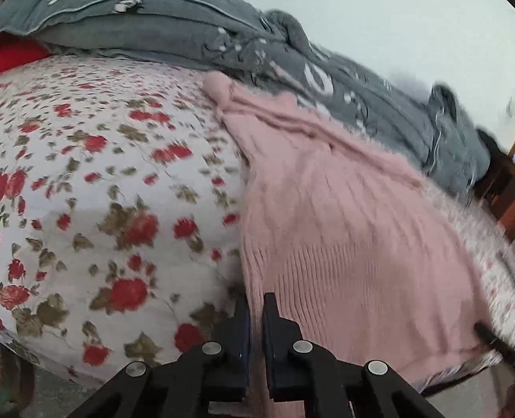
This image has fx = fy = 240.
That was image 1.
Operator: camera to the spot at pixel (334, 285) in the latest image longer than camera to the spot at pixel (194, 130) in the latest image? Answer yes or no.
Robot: no
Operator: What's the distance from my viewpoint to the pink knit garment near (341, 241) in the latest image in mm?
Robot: 154 millimetres
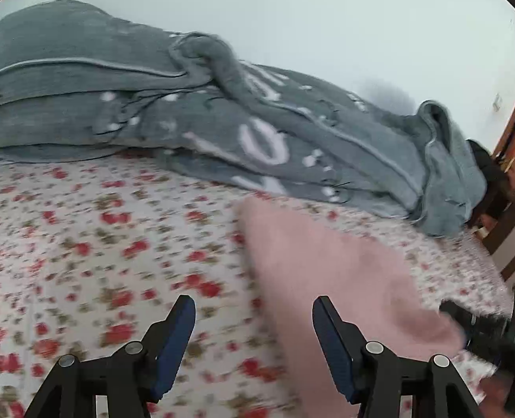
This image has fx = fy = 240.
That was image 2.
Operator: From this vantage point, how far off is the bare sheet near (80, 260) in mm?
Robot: 206 millimetres
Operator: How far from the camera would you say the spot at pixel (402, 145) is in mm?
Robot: 520 millimetres
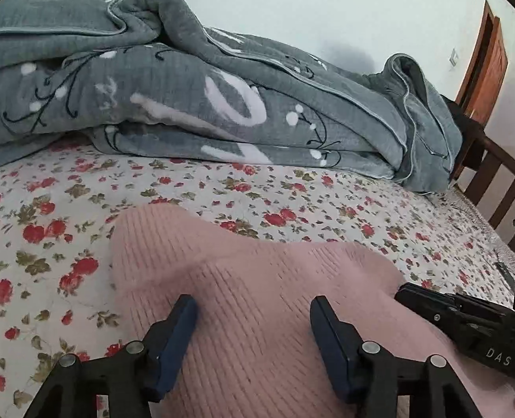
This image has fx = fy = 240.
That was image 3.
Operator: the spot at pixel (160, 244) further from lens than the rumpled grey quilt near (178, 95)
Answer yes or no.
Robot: no
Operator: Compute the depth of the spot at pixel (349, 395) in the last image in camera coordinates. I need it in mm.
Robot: 56 millimetres
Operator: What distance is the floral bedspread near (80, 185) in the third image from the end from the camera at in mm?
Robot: 125 millimetres
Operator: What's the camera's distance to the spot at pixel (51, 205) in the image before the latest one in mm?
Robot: 247 millimetres
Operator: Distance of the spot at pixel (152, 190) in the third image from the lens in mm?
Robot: 225 millimetres
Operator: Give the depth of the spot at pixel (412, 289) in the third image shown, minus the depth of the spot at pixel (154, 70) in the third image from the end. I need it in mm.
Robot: -230 millimetres
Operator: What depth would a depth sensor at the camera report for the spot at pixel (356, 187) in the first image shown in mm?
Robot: 220 millimetres
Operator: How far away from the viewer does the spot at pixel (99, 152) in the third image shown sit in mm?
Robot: 251 millimetres
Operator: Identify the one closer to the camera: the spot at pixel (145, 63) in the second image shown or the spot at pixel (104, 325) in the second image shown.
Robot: the spot at pixel (104, 325) in the second image shown
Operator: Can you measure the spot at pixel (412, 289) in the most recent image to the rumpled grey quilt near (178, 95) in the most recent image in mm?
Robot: 295 millimetres
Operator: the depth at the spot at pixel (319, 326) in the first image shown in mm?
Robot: 116 millimetres
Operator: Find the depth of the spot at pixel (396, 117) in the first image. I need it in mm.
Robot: 583 millimetres
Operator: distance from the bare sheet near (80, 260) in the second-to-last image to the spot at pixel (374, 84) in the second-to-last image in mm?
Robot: 899 millimetres
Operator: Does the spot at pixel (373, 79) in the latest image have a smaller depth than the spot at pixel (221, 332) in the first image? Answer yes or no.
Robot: no
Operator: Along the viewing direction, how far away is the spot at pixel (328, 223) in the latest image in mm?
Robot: 276 millimetres
